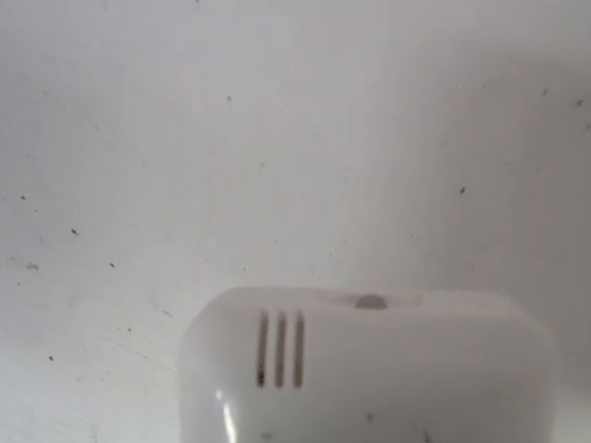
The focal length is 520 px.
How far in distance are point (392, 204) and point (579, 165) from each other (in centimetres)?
5.0

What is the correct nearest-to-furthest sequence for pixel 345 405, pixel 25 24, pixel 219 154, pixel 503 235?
pixel 345 405, pixel 503 235, pixel 219 154, pixel 25 24

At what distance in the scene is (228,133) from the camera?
163mm

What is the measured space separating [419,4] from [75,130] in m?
0.112

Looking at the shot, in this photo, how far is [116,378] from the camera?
0.170m

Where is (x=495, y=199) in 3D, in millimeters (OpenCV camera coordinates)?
(55, -5, 137)

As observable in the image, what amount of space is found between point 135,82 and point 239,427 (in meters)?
0.132

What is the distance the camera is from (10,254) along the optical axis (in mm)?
186

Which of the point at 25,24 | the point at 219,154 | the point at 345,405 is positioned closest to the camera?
the point at 345,405

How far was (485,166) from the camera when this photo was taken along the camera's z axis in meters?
0.139

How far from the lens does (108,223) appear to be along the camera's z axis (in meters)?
0.174

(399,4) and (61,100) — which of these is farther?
(61,100)

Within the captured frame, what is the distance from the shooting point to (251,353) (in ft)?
0.218

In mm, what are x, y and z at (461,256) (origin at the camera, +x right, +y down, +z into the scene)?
(46, 9, 139)

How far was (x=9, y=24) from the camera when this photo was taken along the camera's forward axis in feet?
0.628

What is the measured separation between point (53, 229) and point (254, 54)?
8.4 cm

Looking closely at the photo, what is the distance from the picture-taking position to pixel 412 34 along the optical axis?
14.8 centimetres

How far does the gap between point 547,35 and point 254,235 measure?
9.5cm

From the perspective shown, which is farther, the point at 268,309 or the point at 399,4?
the point at 399,4

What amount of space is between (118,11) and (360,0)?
75mm

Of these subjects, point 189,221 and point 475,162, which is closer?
point 475,162

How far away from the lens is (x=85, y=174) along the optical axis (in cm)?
17.8

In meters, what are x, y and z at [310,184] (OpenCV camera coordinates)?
(0.005, -0.009, 0.154)
